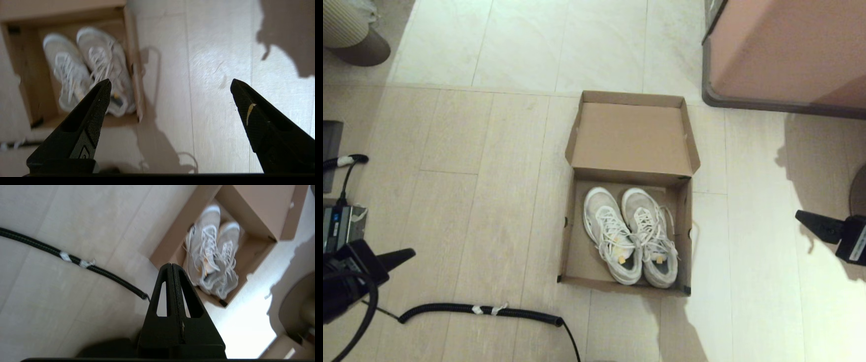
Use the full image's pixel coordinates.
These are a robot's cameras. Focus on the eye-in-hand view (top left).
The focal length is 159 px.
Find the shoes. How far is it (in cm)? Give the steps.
Location: (86, 68)
Opposite edges: (59, 81), (125, 64)
Apparent span = √((125 - 59)² + (81 - 64)²) = 68 px
Real span ≈ 20.4 cm
Depth = focal length · real span / apparent span = 159 · 20.4 / 68 = 47.7 cm
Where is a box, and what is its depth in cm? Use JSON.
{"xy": [134, 74], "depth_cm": 41.2}
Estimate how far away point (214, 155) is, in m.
0.606
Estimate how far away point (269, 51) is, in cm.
51.0
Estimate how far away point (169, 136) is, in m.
0.598
